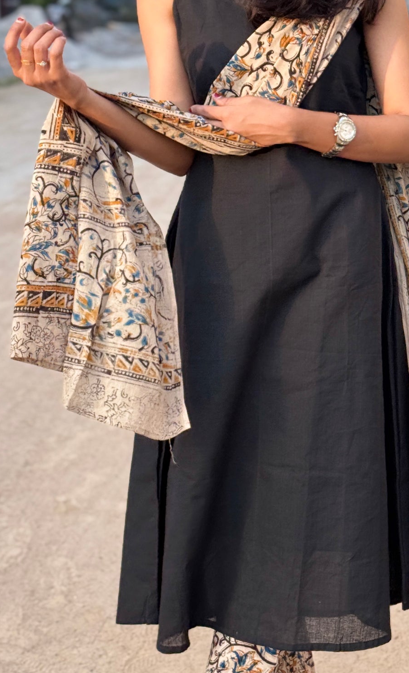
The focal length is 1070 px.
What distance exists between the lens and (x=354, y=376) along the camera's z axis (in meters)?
1.88

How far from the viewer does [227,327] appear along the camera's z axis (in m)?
1.91

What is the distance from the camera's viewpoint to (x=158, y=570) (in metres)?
2.05

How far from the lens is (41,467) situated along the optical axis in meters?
3.73

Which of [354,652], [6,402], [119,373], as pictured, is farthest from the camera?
[6,402]

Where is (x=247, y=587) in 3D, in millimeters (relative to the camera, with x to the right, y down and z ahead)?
(78, 453, 1966)

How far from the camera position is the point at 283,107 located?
1.76 metres

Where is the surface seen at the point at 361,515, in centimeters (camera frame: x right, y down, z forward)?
(28, 31, 190)

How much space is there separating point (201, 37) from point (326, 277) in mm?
488

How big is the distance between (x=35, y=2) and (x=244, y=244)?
29997 mm

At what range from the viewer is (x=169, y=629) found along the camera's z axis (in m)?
1.98

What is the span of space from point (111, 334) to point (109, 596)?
53.6 inches

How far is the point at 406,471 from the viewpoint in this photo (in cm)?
200

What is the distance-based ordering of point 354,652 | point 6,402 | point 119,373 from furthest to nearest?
point 6,402 > point 354,652 > point 119,373

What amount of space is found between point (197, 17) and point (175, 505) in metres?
0.88

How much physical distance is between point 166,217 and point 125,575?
5.05 m

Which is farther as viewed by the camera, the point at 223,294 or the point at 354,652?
the point at 354,652

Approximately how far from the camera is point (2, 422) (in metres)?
4.09

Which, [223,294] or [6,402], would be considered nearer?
[223,294]

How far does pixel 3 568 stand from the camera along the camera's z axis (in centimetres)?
308

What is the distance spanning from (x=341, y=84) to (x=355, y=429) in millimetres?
614

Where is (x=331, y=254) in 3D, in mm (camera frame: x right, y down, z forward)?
(222, -143, 1864)
